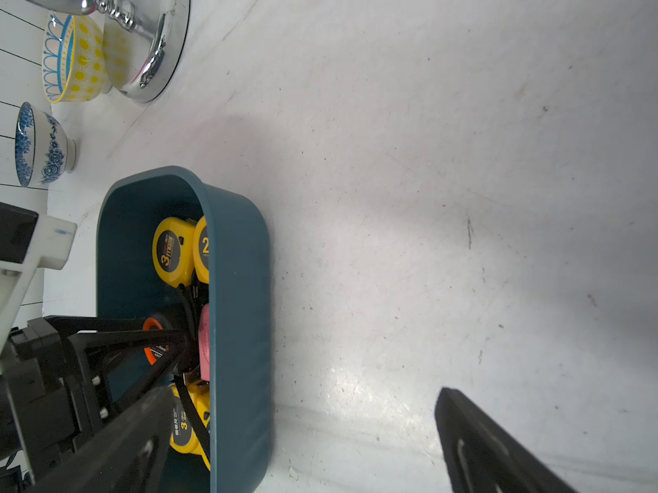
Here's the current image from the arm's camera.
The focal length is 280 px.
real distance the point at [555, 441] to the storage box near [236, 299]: 17 cm.
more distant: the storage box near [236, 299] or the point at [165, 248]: The point at [165, 248].
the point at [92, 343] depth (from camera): 15 cm.
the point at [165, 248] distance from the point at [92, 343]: 11 cm.
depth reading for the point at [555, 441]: 13 cm.
